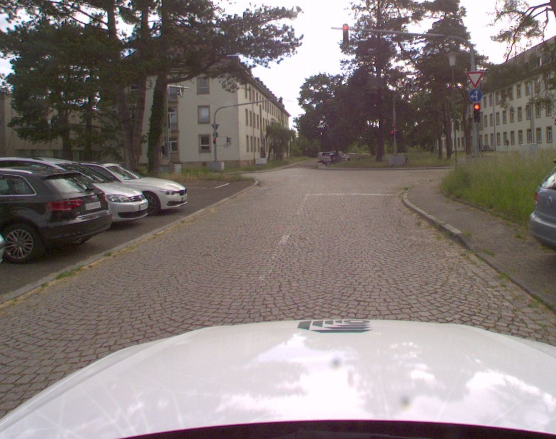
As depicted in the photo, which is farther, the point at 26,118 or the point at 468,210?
the point at 26,118

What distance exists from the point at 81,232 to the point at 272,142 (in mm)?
65726

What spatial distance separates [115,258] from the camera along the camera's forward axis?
7727mm

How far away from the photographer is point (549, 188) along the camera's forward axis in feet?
17.4

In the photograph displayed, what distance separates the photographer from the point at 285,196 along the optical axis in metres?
16.3

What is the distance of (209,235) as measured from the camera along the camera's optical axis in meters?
9.01

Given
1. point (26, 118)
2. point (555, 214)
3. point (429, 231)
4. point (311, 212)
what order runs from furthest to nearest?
point (26, 118) → point (311, 212) → point (429, 231) → point (555, 214)

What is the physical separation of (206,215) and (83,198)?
16.5 feet

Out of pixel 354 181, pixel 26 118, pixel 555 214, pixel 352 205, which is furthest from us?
pixel 26 118

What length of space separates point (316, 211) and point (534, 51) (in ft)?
53.4

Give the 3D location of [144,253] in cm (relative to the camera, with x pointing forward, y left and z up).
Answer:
(784, 218, -52)

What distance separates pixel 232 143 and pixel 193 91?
775 centimetres

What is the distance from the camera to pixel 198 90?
5305 cm

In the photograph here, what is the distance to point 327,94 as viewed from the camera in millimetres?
58851

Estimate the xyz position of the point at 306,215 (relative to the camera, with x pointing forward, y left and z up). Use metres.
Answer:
(11.03, -0.74, 0.11)

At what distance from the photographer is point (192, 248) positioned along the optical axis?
772 centimetres

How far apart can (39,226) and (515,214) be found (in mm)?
8357

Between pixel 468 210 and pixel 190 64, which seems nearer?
pixel 468 210

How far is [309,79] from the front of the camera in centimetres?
6036

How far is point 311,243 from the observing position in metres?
7.54

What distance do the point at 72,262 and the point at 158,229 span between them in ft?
10.1

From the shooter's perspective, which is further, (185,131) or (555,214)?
(185,131)

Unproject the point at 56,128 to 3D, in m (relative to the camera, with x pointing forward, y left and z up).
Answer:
(45.42, 21.49, 8.96)
